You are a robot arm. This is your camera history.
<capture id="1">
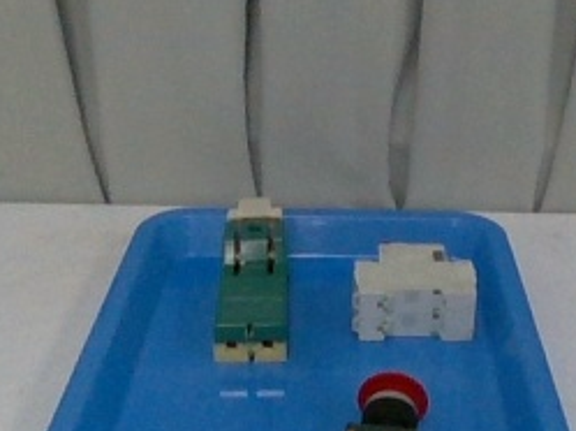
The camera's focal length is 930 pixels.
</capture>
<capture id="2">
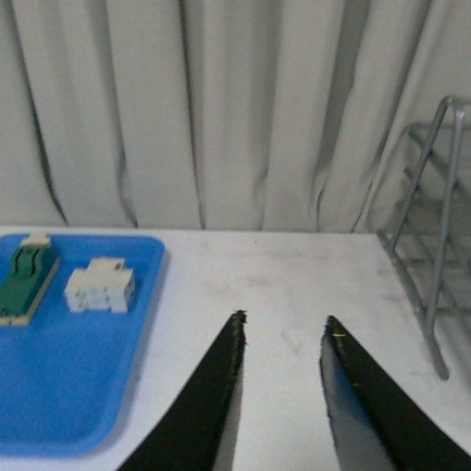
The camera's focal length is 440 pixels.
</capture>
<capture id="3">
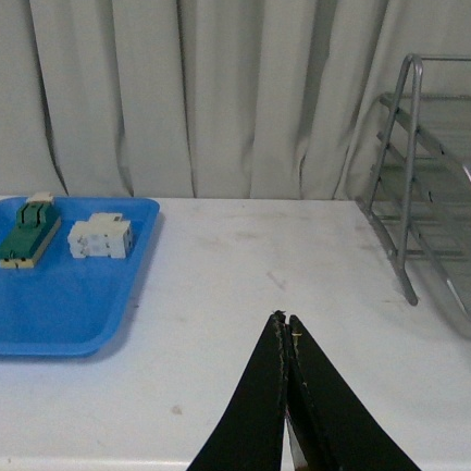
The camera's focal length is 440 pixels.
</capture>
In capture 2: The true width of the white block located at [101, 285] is 81 mm.
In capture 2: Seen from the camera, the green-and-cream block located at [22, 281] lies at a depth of 545 mm.
